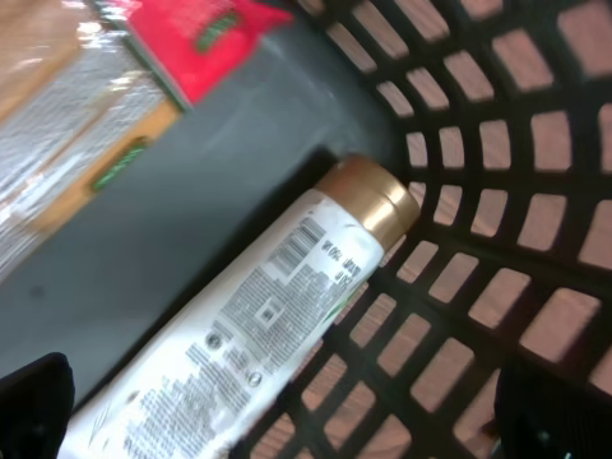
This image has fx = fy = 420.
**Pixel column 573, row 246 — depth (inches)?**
5.5 inches

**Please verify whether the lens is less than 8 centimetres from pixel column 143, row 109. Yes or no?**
no

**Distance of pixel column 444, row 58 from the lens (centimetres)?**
16.6 centimetres

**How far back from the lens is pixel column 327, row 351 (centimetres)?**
20.0 centimetres

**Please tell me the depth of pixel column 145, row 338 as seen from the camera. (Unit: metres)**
0.210 metres

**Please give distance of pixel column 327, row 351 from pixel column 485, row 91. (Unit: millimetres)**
132 millimetres

